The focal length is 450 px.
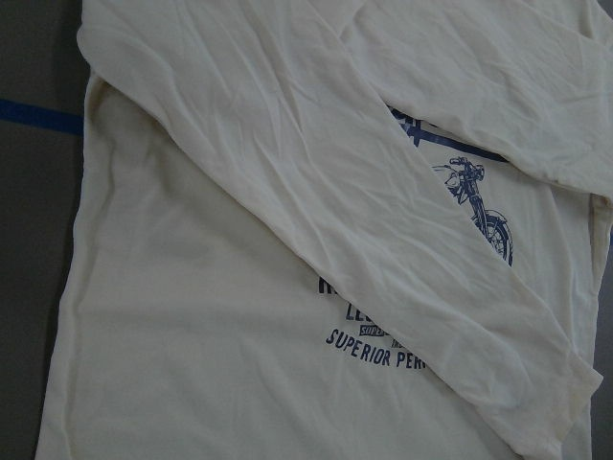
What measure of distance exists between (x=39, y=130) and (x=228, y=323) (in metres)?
0.136

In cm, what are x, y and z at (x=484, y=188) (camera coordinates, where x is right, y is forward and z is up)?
(13.4, 33.6, 3.3)

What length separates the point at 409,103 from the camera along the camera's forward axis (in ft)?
1.017

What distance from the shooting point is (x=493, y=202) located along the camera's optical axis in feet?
1.111

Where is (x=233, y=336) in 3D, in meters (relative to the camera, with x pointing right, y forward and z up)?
(-0.041, 0.248, -0.058)

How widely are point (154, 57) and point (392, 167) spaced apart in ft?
0.524

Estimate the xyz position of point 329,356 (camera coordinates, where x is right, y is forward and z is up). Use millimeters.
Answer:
(13, 273, -75)

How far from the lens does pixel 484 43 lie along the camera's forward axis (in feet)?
1.128

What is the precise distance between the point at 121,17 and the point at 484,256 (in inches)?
10.97

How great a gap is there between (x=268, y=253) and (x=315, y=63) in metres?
0.123

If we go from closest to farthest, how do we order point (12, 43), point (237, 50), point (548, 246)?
point (12, 43), point (237, 50), point (548, 246)

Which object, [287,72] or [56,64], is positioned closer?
[56,64]

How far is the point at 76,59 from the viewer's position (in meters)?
0.224

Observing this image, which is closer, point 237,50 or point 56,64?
point 56,64

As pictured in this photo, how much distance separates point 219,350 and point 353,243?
0.102m

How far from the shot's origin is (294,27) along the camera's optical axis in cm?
27.6

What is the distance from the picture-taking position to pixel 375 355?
286 millimetres

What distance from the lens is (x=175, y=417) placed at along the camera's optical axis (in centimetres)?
23.3

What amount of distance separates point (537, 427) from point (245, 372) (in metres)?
0.231

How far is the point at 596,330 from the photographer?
0.381 metres

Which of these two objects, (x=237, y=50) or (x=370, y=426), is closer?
(x=237, y=50)

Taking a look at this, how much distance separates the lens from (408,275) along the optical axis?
29.5cm

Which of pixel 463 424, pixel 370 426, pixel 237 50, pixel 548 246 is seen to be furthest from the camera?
pixel 548 246
